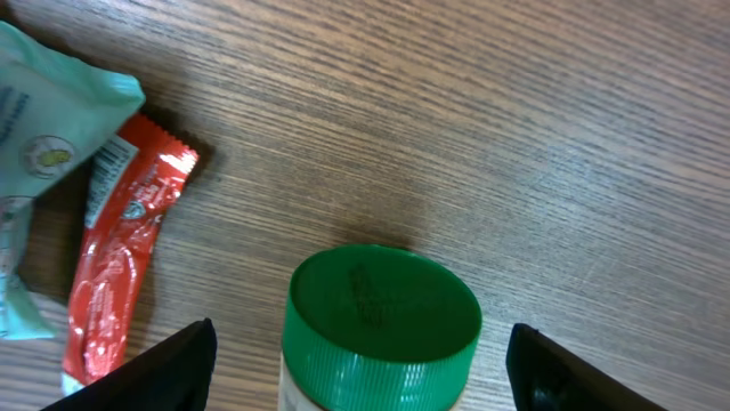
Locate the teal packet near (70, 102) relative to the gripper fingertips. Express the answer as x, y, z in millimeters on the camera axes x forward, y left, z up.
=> (11, 84, 64)
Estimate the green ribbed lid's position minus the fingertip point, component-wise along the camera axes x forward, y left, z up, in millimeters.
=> (16, -7, 0)
